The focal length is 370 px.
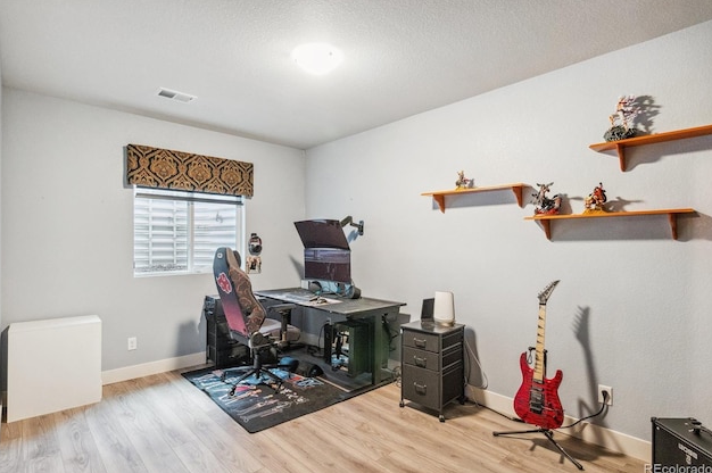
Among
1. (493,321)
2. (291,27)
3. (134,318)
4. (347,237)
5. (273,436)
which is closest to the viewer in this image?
(291,27)

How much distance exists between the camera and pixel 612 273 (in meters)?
2.41

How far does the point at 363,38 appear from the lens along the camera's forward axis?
7.29 ft

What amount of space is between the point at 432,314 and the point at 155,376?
2.70m

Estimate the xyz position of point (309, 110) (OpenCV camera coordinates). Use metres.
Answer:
(-0.43, -1.18, 3.47)

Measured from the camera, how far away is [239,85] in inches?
114

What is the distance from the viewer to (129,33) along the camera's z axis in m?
2.17

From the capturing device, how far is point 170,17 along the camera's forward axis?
6.64 ft

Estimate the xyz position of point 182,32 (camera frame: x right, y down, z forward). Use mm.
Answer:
(-1011, -1190, 2162)

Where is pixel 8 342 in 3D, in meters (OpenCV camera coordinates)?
(-2.53, 0.77, 2.69)

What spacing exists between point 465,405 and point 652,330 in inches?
56.4

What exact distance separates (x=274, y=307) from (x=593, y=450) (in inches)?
99.6

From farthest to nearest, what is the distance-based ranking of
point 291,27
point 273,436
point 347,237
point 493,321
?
1. point 347,237
2. point 493,321
3. point 273,436
4. point 291,27

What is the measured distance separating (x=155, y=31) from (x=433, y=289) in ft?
9.25

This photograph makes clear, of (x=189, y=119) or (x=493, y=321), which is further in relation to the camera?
(x=189, y=119)

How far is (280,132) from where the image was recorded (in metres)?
4.17

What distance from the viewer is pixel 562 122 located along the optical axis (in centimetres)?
263

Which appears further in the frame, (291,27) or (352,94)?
(352,94)

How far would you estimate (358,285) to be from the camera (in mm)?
4128

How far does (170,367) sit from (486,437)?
119 inches

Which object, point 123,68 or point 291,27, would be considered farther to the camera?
point 123,68

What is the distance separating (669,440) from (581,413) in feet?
2.40

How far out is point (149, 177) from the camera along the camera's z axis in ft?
11.7
